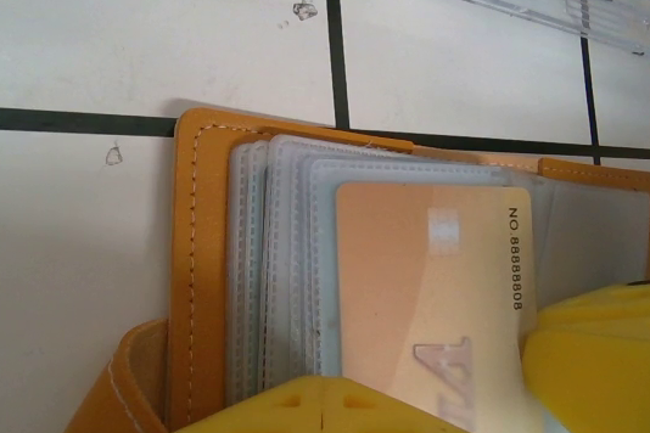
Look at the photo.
Q1. Hey, is the peach credit card at [427, 284] within 0.5 inches of your fingertips right now?
A1. no

